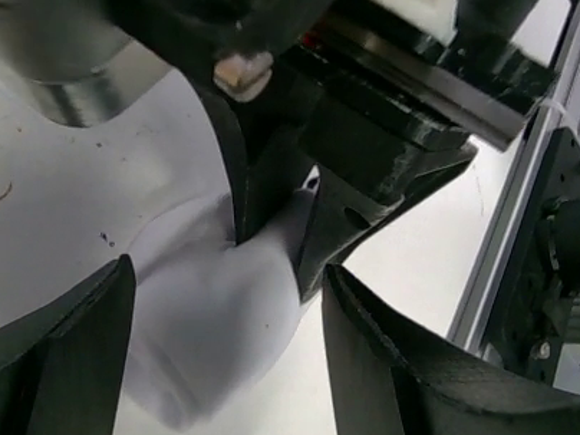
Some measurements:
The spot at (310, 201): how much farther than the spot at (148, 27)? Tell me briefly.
About 14.7 cm further away.

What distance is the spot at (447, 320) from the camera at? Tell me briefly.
Estimated at 31.9 cm.

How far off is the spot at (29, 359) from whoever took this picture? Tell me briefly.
About 8.1 cm.

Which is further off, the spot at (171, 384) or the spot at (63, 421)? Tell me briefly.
The spot at (171, 384) is the farther one.

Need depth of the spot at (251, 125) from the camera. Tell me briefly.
That's 14.1 cm.

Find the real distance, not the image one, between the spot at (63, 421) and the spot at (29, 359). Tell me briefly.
The distance is about 1.8 cm.

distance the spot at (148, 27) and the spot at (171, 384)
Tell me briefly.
Best guess: 14.1 cm.

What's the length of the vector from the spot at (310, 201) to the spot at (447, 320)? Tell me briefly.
That's roughly 15.7 cm.

